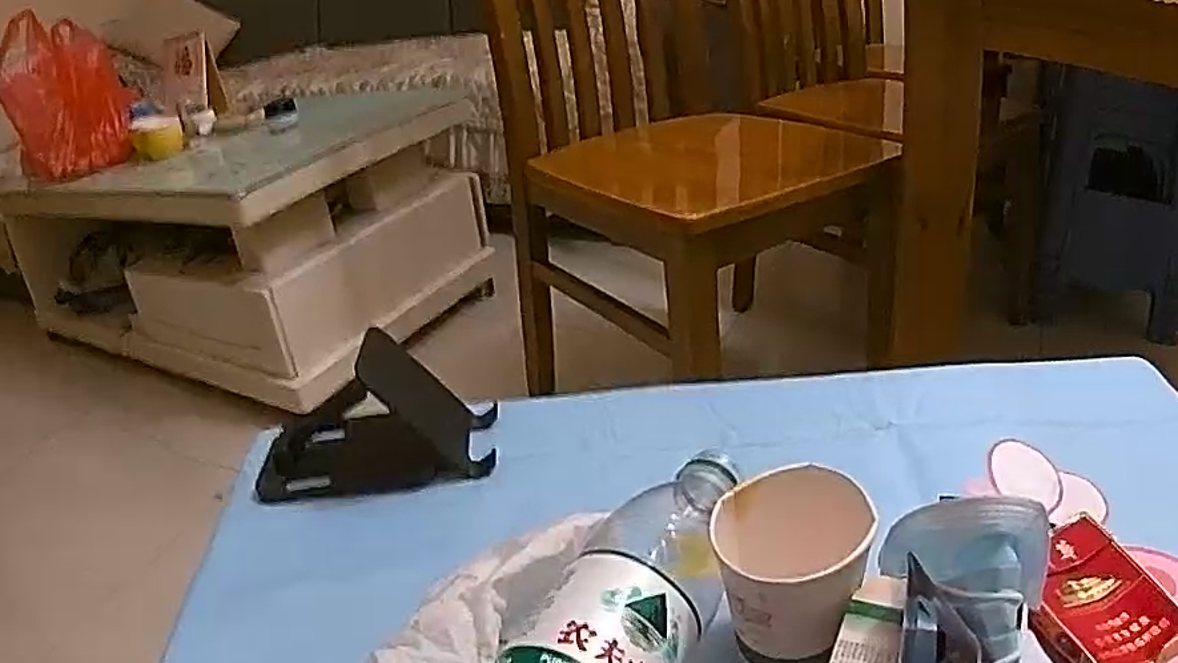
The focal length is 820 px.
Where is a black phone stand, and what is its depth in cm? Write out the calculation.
Pixel: (409, 445)
Edge pixels: (364, 334), (380, 491)
Span in pixels = sqrt((380 - 364)**2 + (491 - 334)**2) = 158 px
True span ~ 9.1 cm
Depth = focal length * true span / span in pixels = 820 * 9.1 / 158 = 47.2 cm
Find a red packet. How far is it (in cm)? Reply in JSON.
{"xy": [1104, 619], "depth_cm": 30.2}
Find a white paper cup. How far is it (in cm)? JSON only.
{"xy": [793, 529], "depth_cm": 32.6}
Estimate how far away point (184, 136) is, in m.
1.433
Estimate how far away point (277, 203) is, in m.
1.193
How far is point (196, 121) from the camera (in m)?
1.521
